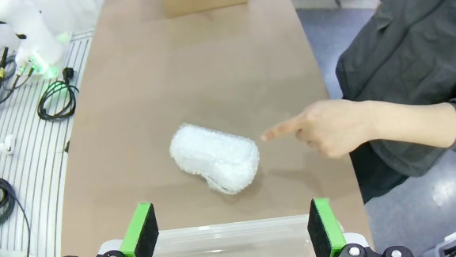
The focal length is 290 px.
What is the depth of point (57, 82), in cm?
83.0
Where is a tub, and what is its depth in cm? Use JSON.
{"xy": [236, 251], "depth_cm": 47.0}
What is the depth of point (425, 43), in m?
0.449
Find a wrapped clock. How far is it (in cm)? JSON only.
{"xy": [214, 156], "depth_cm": 47.0}
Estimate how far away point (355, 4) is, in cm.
221.2
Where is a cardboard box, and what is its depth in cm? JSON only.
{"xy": [205, 1], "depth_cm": 76.1}
